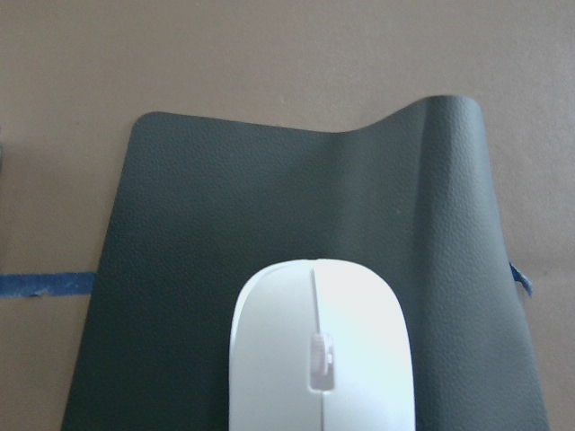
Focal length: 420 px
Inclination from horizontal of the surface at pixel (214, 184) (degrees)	0
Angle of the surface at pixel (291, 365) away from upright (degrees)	63
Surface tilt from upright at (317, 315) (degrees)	79
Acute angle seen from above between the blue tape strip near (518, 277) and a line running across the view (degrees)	52
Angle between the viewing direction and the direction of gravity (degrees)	17
